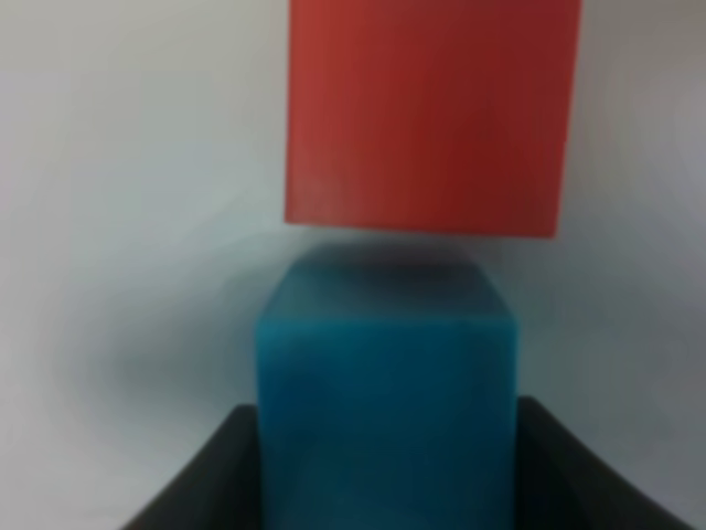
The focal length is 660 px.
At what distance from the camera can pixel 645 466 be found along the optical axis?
0.140m

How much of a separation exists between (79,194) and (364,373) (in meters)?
0.076

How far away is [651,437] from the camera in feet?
0.457

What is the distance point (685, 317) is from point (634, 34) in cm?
5.7

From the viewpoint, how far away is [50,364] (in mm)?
144

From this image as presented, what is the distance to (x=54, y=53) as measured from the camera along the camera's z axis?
135 mm

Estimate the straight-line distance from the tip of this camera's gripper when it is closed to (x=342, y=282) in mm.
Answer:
29

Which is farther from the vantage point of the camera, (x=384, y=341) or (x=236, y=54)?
(x=236, y=54)

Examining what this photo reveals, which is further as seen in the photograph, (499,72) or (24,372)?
(24,372)

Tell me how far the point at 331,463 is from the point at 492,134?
0.056 metres

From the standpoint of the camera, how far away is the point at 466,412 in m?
0.103

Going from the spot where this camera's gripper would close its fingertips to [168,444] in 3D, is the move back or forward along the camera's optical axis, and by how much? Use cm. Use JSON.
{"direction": "forward", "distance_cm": 2.5}

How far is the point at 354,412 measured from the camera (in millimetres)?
103

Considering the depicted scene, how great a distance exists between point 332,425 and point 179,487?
0.025 metres

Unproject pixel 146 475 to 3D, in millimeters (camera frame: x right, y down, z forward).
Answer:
(-45, 45, 146)

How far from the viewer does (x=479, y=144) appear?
0.324 ft

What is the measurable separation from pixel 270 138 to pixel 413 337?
0.056 metres

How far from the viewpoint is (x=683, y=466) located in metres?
0.140

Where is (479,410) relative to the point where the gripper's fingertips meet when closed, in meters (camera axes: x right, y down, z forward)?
(0.015, -0.009, -0.017)

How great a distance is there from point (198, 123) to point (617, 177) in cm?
8.4

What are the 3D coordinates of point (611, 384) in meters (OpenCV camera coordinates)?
(0.054, 0.024, 0.138)

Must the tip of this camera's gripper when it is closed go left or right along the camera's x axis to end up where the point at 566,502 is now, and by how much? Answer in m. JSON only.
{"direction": "right", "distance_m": 0.024}

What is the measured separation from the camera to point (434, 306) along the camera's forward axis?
0.107 meters

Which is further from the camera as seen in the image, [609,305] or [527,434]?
[609,305]

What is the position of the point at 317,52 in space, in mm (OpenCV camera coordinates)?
(-5, -32, 98)
